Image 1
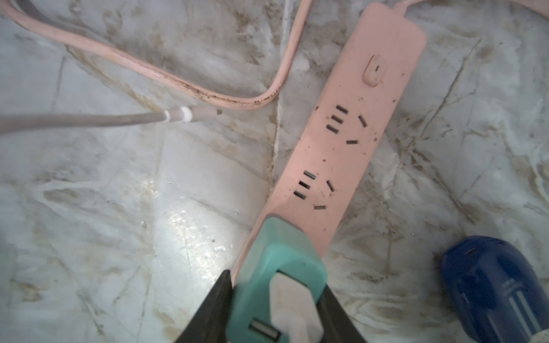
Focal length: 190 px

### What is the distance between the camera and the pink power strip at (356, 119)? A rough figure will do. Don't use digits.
Twelve centimetres

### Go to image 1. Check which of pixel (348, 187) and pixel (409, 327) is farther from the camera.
Pixel (409, 327)

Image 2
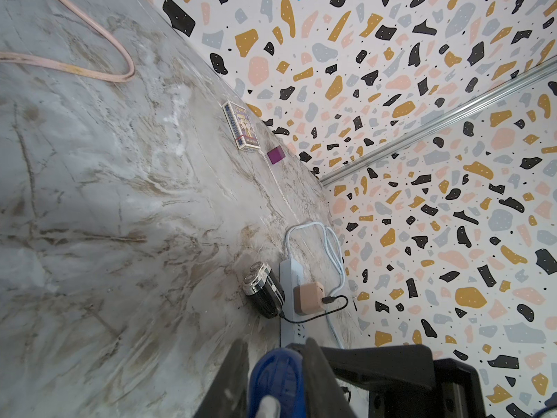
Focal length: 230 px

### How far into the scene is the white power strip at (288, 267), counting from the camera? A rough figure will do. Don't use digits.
Forty-one centimetres

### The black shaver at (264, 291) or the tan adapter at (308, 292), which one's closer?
The black shaver

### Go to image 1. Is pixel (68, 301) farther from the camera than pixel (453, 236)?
No

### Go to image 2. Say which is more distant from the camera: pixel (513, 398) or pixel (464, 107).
Pixel (464, 107)

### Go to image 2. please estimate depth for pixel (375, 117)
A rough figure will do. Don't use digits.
Seventy-three centimetres

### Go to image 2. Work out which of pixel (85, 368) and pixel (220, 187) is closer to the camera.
Pixel (85, 368)

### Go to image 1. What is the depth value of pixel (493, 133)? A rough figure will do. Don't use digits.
Sixteen centimetres

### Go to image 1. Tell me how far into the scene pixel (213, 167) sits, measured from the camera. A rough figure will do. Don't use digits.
Fourteen centimetres

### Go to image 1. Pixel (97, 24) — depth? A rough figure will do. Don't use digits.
Thirteen centimetres

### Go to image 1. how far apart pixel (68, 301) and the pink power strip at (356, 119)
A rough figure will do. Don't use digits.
Twenty-two centimetres

